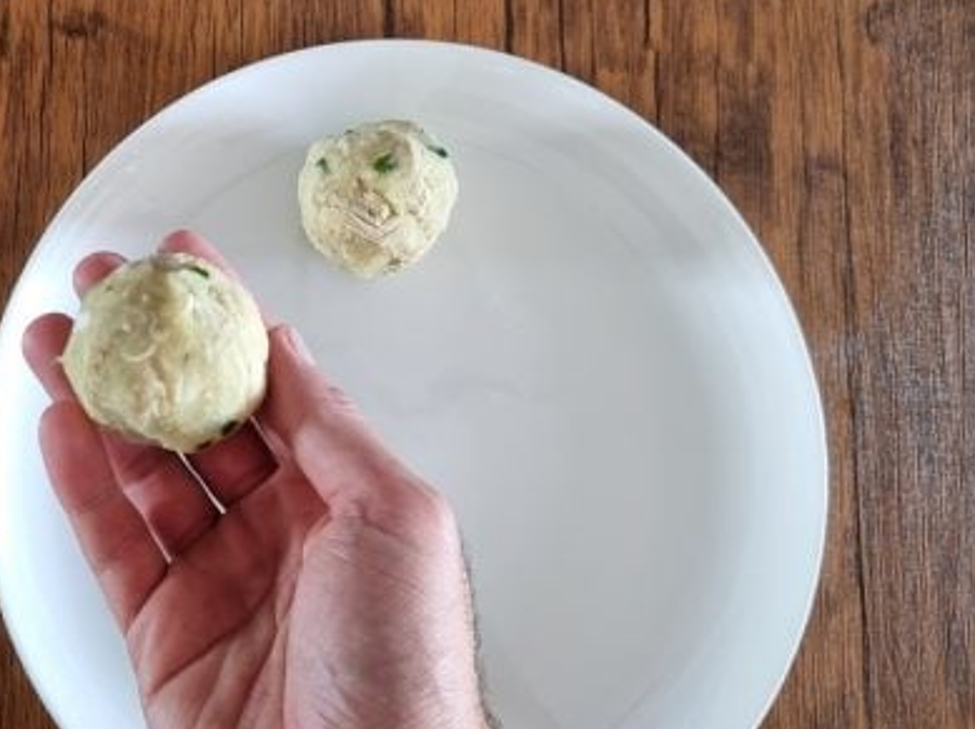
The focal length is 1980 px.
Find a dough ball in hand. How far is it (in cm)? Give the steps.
Position in the image: (169, 351)
Edge pixels: (71, 334), (266, 372)
Span in the image = sqrt((266 - 71)^2 + (372 - 334)^2) = 199 px
Physical span: about 4.6 cm
Distance = focal length * physical span / span in the image = 1980 * 4.6 / 199 = 45.8 cm
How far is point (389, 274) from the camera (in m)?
0.512
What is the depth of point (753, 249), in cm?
51.2
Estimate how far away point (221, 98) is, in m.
0.514
